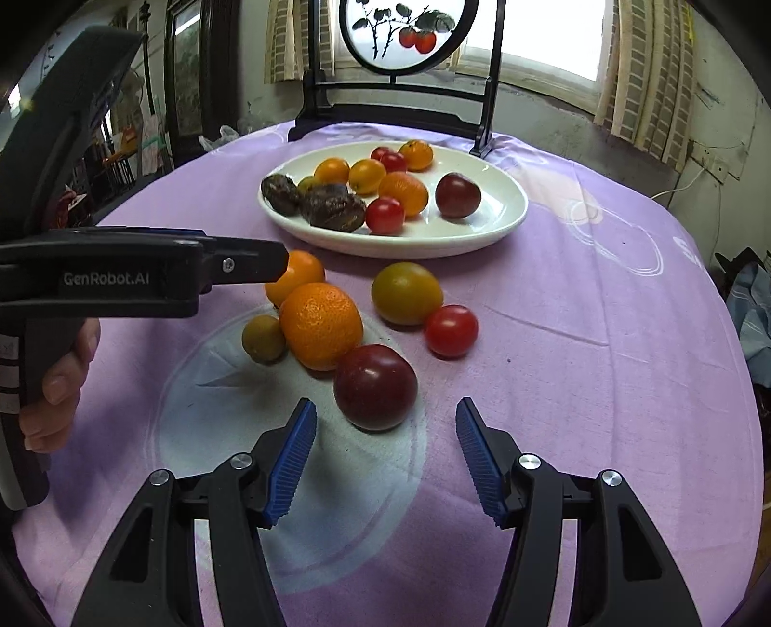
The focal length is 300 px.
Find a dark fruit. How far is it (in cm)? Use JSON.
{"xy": [376, 386], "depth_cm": 11.9}
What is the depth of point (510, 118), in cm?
78.2
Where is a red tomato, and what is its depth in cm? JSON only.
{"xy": [451, 332], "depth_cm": 15.4}
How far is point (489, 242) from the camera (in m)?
0.19
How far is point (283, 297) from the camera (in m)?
0.17
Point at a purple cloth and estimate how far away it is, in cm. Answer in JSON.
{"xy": [606, 358], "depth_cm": 16.5}
